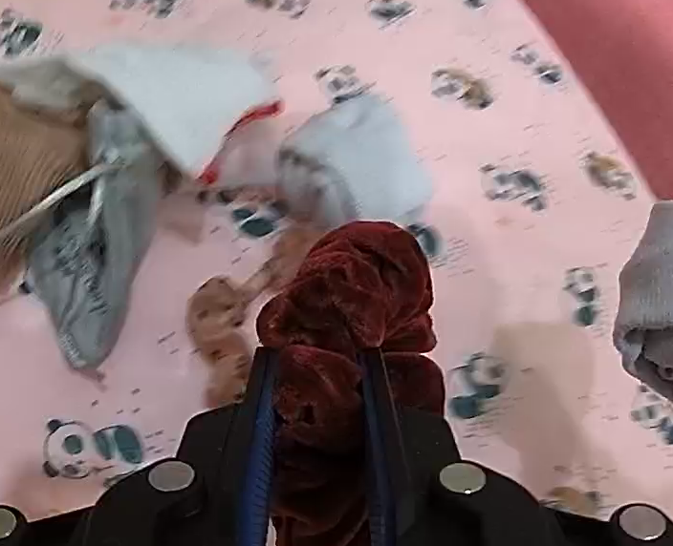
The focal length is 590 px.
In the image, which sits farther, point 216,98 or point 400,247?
point 216,98

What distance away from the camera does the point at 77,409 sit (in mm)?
182

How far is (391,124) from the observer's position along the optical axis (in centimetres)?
22.4

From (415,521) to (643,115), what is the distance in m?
0.44

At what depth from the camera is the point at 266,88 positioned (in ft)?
0.69

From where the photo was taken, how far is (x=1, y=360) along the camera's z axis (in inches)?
7.09

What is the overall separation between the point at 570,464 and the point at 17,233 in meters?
0.22

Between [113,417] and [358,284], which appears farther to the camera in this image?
[113,417]

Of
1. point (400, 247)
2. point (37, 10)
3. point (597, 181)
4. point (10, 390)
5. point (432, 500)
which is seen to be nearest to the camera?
point (432, 500)

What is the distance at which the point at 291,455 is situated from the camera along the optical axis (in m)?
0.11

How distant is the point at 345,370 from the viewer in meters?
0.11

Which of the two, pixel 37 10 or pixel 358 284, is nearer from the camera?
pixel 358 284

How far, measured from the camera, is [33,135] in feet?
0.57

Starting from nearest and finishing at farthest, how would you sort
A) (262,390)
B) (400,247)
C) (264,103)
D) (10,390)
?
(262,390) → (400,247) → (10,390) → (264,103)

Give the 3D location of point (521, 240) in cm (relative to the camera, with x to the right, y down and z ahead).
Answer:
(8.7, -1.5, 26.9)

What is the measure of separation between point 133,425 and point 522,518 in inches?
5.86

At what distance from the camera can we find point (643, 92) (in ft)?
1.32

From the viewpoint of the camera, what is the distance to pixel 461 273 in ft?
0.82

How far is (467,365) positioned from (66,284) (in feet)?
0.51

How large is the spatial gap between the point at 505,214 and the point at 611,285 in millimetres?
67

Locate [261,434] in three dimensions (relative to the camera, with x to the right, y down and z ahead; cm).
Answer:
(-1.2, 2.6, 9.1)

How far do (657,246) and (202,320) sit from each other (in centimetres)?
15.1

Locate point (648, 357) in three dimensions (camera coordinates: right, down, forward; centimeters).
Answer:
(7.9, 2.3, 13.5)
